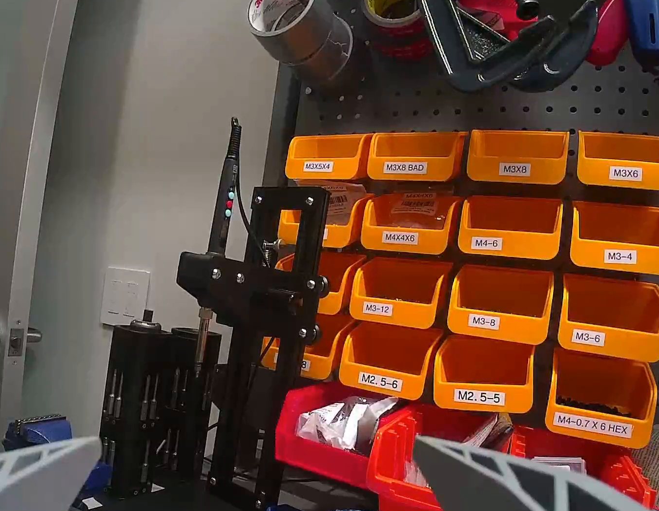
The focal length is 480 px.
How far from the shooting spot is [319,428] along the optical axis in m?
0.441

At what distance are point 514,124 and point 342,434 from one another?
1.276ft

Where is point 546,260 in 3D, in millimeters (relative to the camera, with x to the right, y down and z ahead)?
(214, 3, 481)

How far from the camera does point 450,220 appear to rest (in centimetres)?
49.8

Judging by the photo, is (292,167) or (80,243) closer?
(292,167)

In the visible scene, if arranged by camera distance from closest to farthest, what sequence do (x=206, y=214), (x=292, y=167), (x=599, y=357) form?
1. (x=599, y=357)
2. (x=292, y=167)
3. (x=206, y=214)

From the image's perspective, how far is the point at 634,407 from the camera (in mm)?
427

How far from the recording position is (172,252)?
0.855 m

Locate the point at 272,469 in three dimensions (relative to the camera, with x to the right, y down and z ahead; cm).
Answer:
(-5.4, 21.8, 46.2)

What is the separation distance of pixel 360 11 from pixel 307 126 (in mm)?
154

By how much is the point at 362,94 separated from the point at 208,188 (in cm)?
34.0

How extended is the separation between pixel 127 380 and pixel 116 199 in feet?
1.899

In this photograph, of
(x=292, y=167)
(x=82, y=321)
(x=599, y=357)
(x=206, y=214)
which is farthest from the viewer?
(x=82, y=321)

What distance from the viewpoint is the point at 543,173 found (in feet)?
1.529

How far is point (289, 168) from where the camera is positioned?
1.864ft

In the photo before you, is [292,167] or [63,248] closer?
[292,167]

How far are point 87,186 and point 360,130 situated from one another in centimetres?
65.5

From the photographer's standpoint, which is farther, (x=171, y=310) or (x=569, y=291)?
(x=171, y=310)

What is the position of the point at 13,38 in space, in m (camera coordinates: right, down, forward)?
(-0.728, -0.534, 1.005)

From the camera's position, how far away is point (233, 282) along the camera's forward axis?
0.423 m

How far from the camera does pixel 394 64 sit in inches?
24.61

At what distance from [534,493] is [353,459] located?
13.78 inches

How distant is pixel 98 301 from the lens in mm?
913
